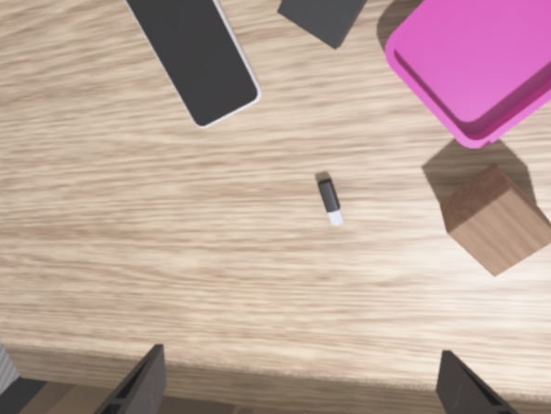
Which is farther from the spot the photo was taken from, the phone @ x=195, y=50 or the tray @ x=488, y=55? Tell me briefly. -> The farther one is the phone.
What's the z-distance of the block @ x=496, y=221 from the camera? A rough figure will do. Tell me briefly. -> Depth: 0.30 m.
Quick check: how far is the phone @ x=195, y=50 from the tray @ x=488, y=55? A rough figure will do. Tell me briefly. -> Estimated: 0.24 m.
